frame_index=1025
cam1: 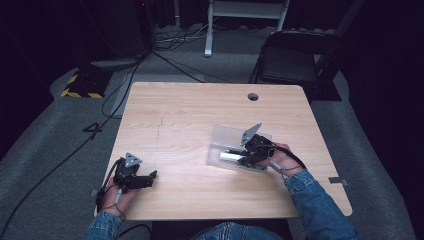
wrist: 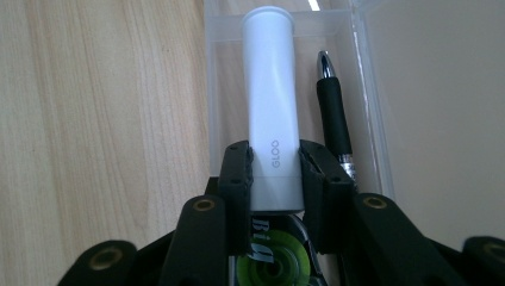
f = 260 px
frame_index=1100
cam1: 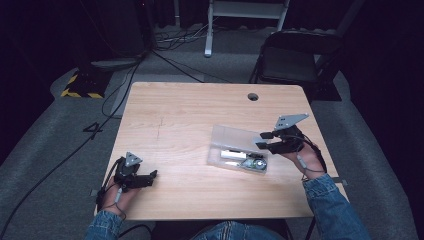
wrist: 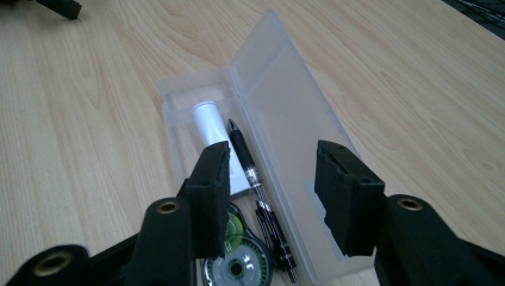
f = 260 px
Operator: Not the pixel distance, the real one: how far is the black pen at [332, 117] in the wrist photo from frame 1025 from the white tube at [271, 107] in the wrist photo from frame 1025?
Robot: Looks like 0.040 m.
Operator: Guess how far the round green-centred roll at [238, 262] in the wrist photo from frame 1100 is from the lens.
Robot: Looks like 0.180 m.
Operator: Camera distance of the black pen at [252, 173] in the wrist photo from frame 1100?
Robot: Around 0.216 m.
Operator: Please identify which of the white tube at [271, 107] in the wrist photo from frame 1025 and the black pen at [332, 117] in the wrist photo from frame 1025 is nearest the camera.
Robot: the white tube
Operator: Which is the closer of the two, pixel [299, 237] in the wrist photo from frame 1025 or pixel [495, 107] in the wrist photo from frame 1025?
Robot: Pretty sure it's pixel [299, 237] in the wrist photo from frame 1025.
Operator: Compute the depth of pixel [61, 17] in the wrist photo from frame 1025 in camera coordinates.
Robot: Pixel [61, 17] in the wrist photo from frame 1025 sits about 0.144 m away.
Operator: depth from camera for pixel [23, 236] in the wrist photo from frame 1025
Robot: Around 0.125 m.
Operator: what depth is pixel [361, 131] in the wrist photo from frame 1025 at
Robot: Maybe 0.134 m.
